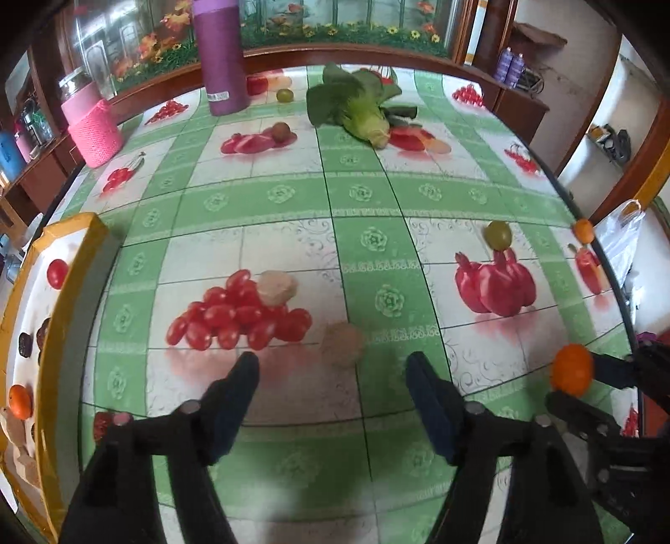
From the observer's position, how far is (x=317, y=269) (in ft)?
0.557

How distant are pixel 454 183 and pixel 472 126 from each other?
20.2 centimetres

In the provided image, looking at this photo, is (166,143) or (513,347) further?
(166,143)

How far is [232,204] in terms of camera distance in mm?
197

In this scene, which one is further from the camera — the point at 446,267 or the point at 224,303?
the point at 446,267

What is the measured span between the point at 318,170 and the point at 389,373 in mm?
182

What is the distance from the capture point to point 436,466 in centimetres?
11.4

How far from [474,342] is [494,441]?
10.5cm

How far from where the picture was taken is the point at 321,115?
9.70 inches

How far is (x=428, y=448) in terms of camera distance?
4.70 inches

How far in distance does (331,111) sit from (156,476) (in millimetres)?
368

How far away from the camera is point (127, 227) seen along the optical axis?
18.6 centimetres

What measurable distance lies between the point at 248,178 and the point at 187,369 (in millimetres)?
172

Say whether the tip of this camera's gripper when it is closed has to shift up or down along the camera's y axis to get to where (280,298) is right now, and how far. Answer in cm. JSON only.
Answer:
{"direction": "up", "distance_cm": 2.9}

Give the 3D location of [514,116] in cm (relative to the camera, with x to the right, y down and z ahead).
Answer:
(94.8, -88.7, 84.4)

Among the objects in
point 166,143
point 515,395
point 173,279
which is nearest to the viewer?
point 515,395

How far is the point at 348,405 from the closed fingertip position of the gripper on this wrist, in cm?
3.1

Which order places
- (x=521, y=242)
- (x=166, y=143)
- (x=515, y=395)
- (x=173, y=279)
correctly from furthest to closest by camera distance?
1. (x=166, y=143)
2. (x=521, y=242)
3. (x=173, y=279)
4. (x=515, y=395)

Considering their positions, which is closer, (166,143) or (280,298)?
(280,298)

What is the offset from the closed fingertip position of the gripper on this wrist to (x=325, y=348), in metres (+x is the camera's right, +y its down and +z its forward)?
(-0.003, 0.000, 0.015)

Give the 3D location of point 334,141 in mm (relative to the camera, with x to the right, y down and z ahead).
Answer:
(3, -160, 248)

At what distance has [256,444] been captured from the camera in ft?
0.388

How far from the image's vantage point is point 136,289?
157 millimetres

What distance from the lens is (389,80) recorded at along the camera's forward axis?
13.13 inches

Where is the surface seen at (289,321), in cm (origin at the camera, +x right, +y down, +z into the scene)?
(-2.5, 2.0, 15.2)

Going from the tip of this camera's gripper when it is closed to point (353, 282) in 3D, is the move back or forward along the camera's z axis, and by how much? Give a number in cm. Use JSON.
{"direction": "forward", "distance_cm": 3.6}

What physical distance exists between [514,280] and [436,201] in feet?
0.322
